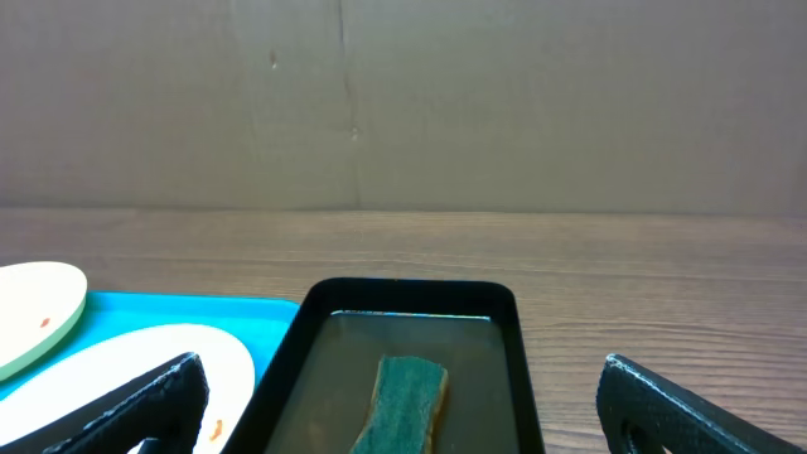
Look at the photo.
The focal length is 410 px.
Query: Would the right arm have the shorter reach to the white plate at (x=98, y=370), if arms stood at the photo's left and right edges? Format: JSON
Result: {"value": "no"}
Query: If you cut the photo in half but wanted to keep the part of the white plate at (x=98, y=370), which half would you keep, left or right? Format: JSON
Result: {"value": "left"}
